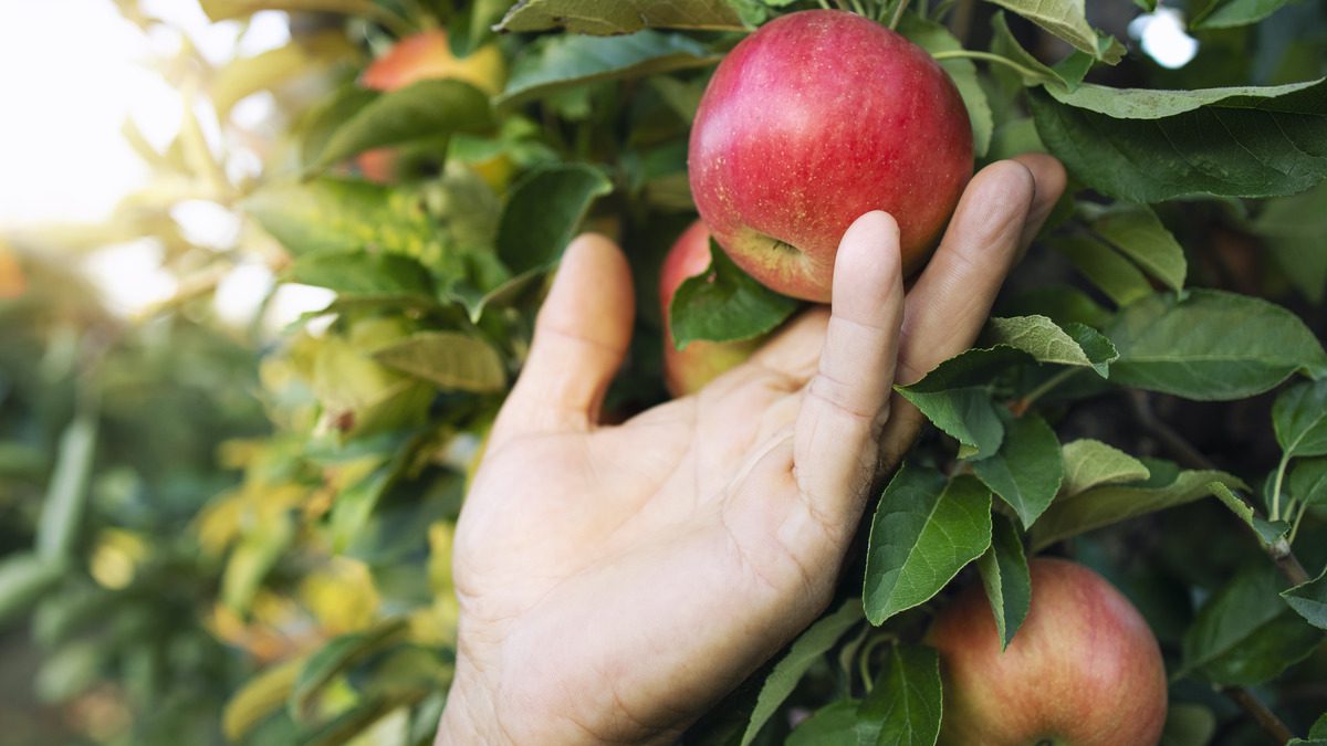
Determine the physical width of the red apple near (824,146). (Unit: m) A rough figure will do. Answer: My estimate is 0.08m.
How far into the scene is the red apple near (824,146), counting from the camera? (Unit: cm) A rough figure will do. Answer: I'd estimate 31cm.
